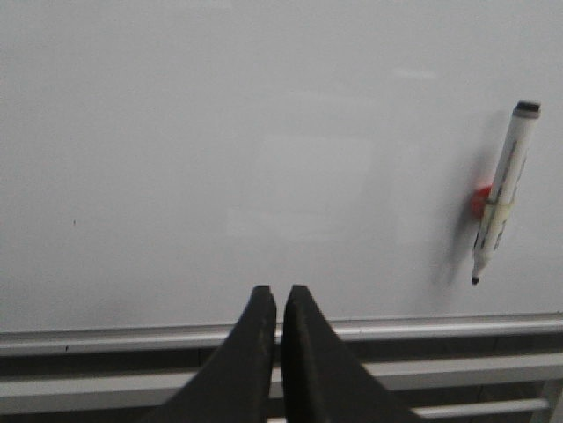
depth from camera for the point at (4, 27)
roughly 23.6 centimetres
How do the point at (259, 325) and the point at (517, 97) compare, which is closer to the camera?
the point at (259, 325)
So is the point at (212, 287) further from the camera than 24 centimetres, would you say? Answer yes or no.
yes
What depth does the camera see the point at (390, 236) at?
roughly 31.6 centimetres
quick check: the point at (379, 153) or the point at (137, 374) closer to cam?
the point at (379, 153)
How far is it from the point at (390, 236) over to the point at (379, 153)?
roughly 6.5 centimetres
